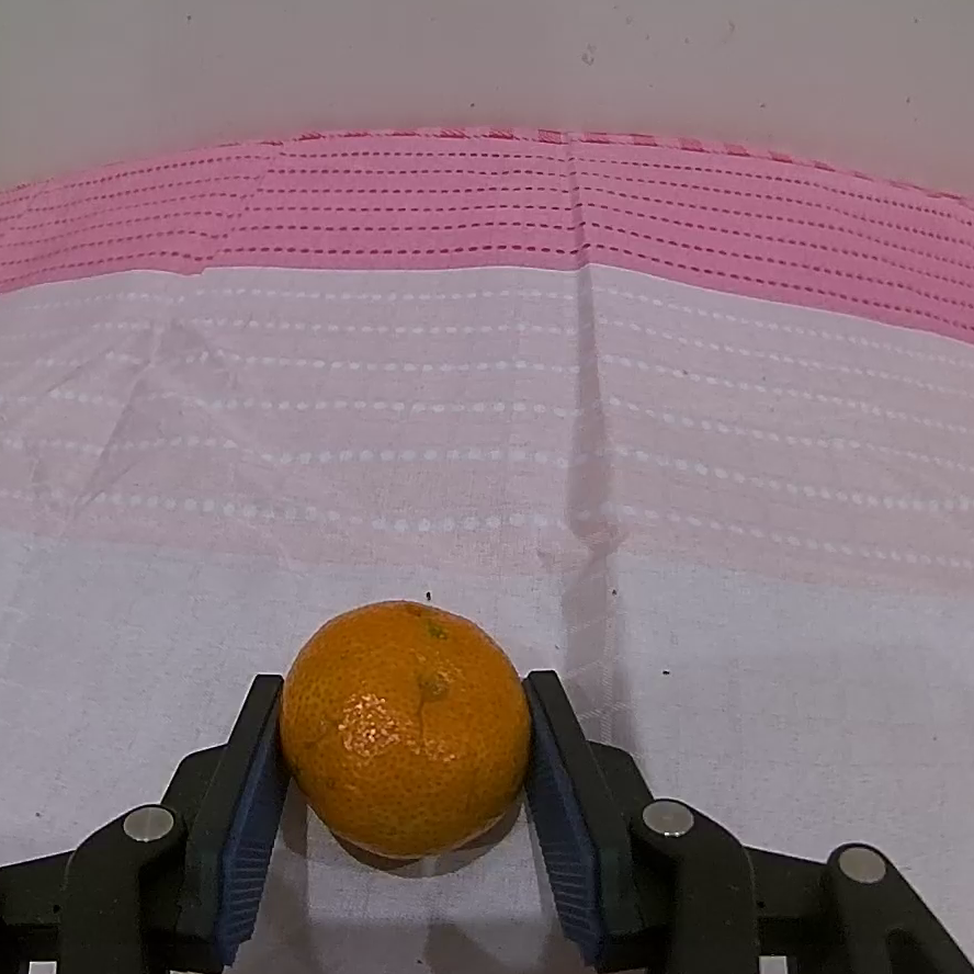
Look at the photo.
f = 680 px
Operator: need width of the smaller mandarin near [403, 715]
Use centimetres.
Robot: around 3.7 centimetres
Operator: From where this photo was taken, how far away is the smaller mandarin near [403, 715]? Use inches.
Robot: around 3.6 inches
